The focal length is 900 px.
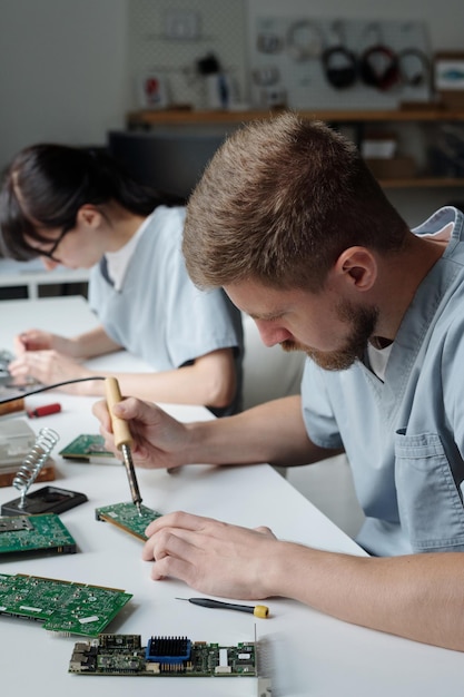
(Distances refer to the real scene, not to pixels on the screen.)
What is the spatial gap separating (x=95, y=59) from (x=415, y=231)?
373cm

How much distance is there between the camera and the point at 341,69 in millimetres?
4984

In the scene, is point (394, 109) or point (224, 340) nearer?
point (224, 340)

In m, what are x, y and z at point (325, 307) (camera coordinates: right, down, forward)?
(0.11, -0.05, 1.09)

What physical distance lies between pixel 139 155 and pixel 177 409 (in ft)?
7.10

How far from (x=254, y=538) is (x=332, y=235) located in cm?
37

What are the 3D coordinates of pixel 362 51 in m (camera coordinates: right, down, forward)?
(0.74, -1.69, 5.10)

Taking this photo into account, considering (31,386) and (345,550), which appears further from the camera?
(31,386)

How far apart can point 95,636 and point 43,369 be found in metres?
1.04

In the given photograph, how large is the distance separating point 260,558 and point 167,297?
42.1 inches

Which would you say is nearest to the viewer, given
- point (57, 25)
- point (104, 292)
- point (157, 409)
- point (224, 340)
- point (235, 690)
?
point (235, 690)

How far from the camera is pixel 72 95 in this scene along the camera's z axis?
468cm

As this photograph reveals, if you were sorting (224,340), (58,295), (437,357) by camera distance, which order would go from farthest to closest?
(58,295), (224,340), (437,357)

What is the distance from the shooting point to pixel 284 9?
16.3ft

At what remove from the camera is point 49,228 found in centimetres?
196

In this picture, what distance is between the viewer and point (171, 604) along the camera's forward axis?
1.01 m

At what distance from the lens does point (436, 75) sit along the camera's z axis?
17.1 ft

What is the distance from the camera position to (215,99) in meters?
4.83

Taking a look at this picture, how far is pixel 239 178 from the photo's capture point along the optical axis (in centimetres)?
106

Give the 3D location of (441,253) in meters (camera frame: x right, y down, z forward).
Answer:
(0.27, -0.12, 1.16)

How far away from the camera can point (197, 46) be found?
4.87m

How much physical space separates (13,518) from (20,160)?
99cm

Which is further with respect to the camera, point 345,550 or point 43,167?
point 43,167
